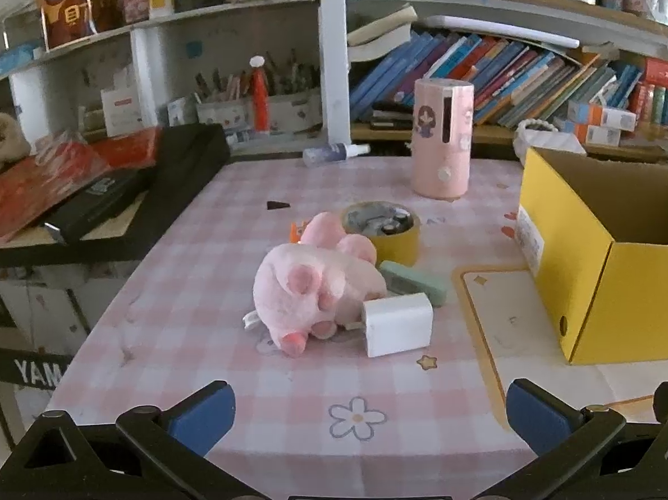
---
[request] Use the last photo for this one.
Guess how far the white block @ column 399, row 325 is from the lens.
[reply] 0.317 m
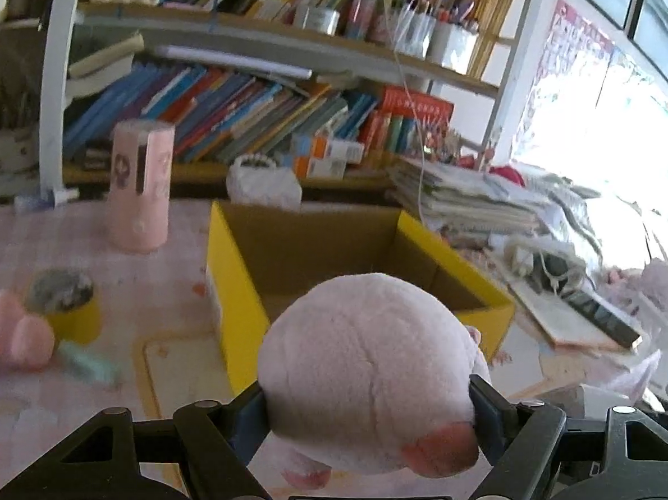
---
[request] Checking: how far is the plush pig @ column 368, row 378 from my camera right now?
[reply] 0.111 m
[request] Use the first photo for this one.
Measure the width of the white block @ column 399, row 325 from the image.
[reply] 0.053 m
